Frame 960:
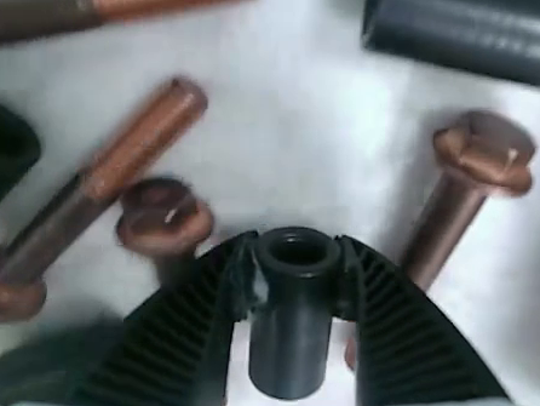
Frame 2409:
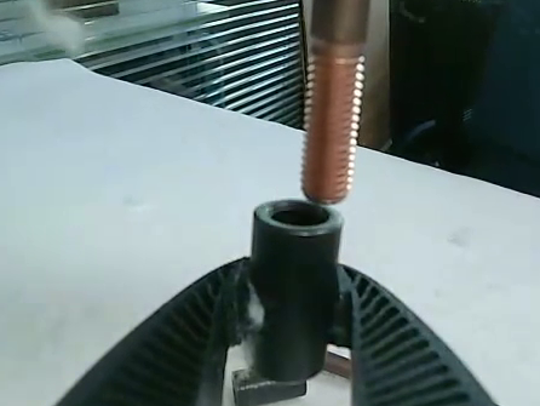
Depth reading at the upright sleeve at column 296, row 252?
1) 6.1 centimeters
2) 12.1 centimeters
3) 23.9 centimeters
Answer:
2
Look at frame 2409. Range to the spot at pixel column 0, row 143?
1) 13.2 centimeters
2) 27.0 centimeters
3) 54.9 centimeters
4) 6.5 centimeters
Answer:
3
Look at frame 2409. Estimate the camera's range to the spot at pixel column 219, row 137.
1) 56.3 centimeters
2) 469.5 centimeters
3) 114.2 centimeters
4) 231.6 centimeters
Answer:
1
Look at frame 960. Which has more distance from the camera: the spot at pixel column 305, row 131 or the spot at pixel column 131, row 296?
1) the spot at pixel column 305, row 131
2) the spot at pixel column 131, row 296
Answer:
2
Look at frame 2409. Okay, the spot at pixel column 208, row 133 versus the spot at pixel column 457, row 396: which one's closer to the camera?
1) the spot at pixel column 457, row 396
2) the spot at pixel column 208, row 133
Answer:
1
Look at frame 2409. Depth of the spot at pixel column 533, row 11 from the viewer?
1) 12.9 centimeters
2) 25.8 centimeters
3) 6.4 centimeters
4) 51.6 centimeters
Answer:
4
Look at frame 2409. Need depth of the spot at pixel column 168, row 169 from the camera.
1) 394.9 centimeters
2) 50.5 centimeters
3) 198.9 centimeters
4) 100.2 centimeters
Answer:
2
